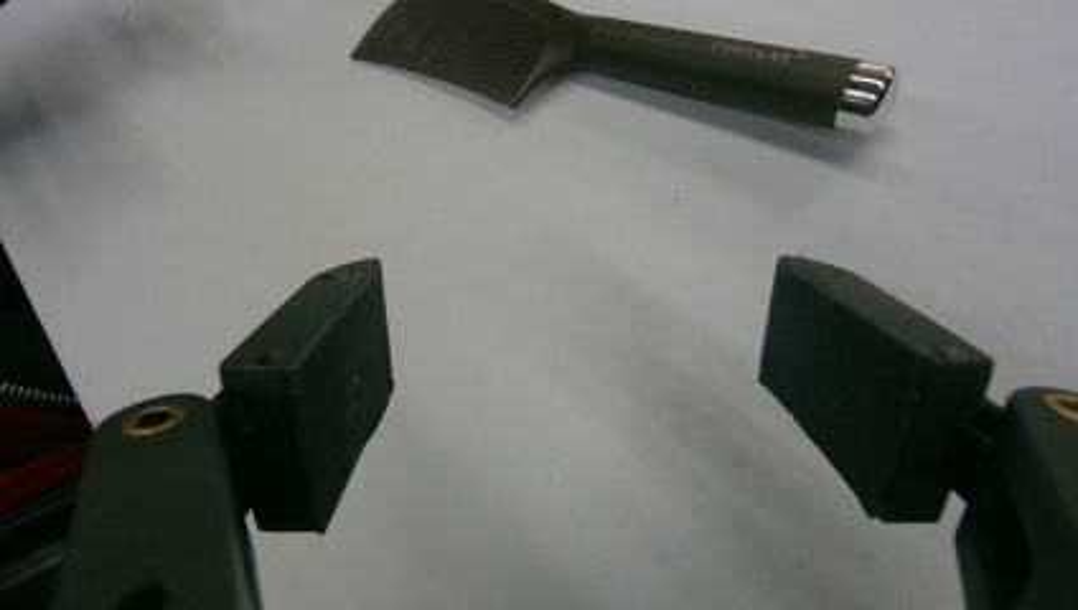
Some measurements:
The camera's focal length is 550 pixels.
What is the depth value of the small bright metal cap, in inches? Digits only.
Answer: 5.8
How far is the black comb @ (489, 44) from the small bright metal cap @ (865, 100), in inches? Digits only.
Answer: 5.4
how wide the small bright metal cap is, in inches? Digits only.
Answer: 0.5
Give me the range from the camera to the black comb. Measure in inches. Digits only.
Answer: 8.6
